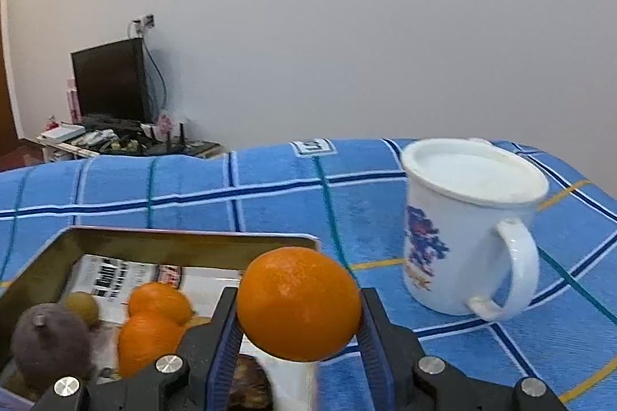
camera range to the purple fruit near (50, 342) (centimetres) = 14.1
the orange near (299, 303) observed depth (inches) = 3.7
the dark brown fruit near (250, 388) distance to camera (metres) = 0.147
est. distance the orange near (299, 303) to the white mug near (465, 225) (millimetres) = 127
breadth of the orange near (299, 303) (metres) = 0.038
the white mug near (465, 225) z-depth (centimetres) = 18.0
